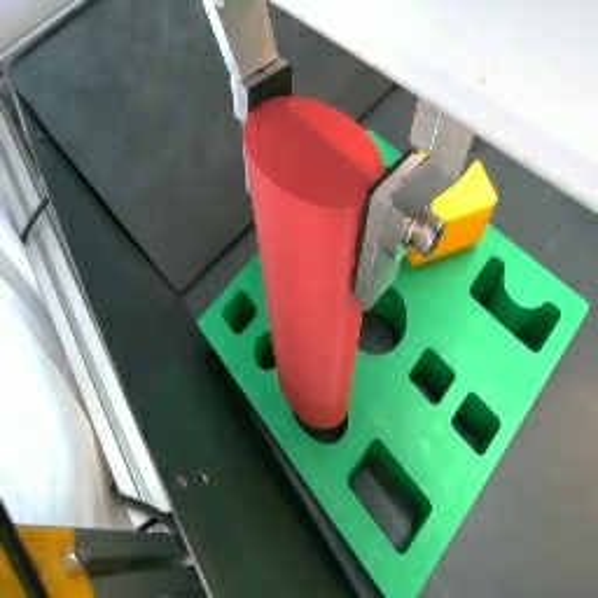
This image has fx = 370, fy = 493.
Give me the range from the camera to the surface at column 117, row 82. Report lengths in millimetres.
344

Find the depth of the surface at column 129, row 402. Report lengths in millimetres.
205

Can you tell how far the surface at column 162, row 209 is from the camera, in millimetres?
376

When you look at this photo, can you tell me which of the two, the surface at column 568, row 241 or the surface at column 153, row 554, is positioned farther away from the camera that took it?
surface at column 568, row 241

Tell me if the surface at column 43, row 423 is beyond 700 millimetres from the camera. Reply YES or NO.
NO

